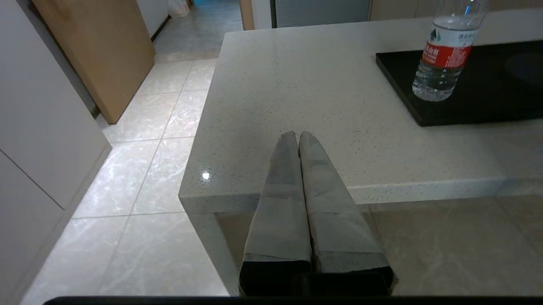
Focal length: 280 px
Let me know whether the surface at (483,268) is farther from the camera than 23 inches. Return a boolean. true
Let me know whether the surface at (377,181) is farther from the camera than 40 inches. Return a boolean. false
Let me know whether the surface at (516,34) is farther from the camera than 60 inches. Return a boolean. false
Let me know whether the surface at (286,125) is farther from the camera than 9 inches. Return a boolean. true
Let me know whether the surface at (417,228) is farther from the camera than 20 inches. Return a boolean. true
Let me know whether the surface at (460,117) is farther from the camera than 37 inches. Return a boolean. false
